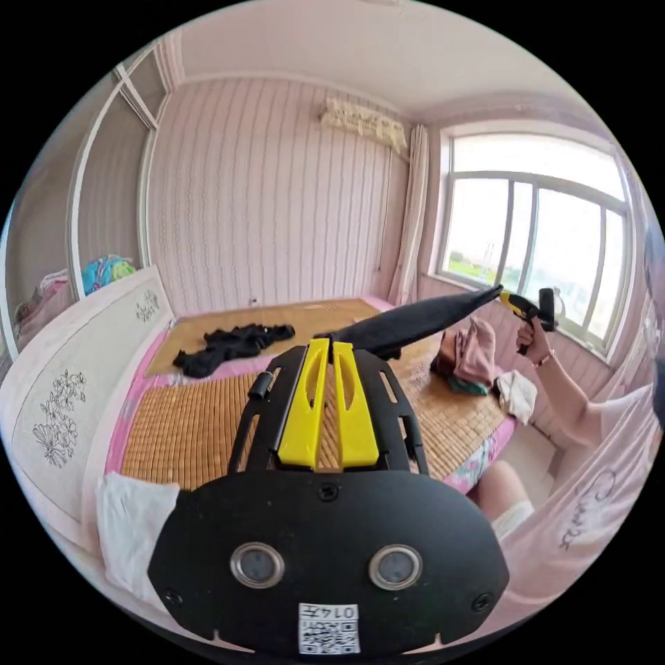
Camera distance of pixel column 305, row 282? About 218.1 cm
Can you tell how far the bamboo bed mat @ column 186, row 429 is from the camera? About 64.9 cm
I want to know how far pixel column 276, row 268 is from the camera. About 194.3 cm
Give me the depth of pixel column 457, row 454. About 63.8 cm
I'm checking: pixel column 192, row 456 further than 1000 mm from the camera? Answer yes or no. No
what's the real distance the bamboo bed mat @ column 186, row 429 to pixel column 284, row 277 About 174.9 cm
